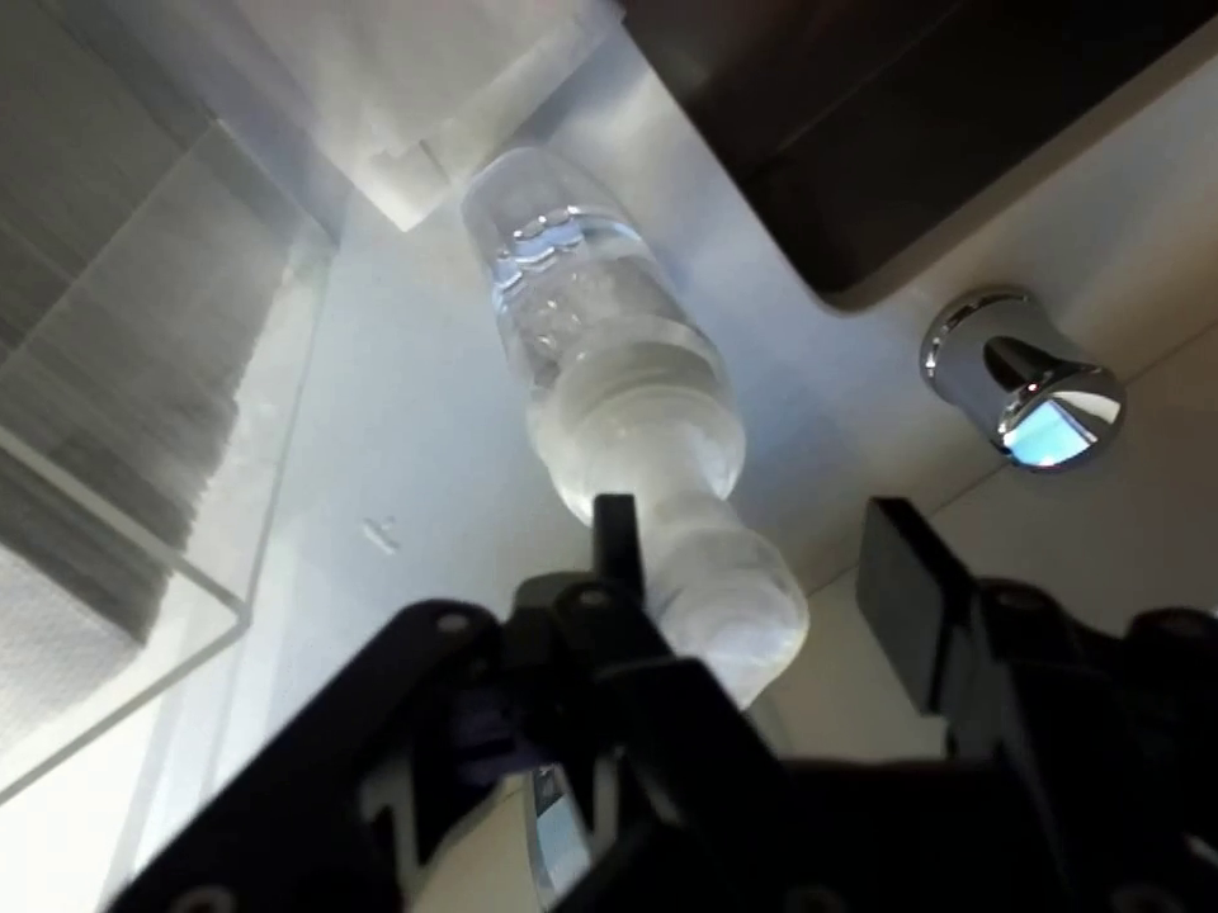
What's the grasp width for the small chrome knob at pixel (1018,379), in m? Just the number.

0.039

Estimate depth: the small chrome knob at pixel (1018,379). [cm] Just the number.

29.2

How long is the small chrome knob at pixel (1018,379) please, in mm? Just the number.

70

